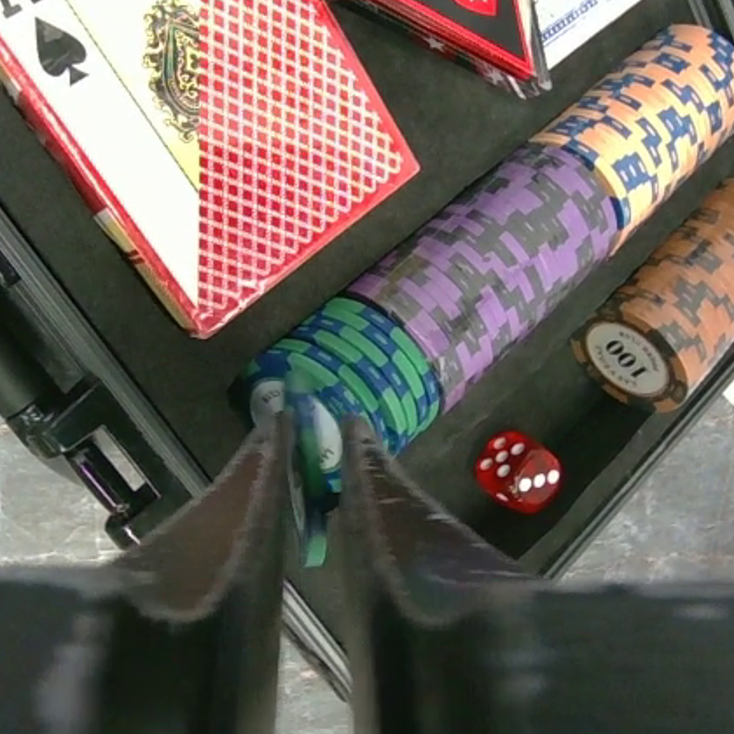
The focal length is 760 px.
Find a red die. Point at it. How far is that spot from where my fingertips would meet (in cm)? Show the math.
Where the fingertips would meet: at (314, 438), depth ≈ 14.9 cm
Red die: at (516, 463), depth ≈ 21.5 cm
Ahead = object depth − fingertip depth = 21.5 − 14.9 = 6.6 cm
Right of the fingertips ≈ 5.6 cm
Down from the fingertips ≈ 1.6 cm
Total distance = √(ahead² + right² + down²) = √(6.6² + 5.6² + 1.6²) = 8.8 cm
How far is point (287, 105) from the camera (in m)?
0.159
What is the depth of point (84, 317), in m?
0.152
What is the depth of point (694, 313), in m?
0.210
